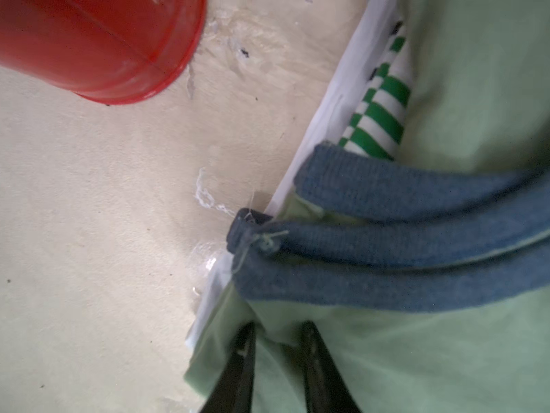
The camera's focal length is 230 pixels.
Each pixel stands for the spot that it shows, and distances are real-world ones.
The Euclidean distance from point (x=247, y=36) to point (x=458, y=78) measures 8.6 cm.
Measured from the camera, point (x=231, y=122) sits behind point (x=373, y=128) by 3.2 cm.
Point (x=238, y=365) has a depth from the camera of 7.0 cm.
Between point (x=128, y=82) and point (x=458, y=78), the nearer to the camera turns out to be point (x=458, y=78).
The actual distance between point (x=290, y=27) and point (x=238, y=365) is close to 12.5 cm.
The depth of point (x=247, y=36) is 10.4 cm.
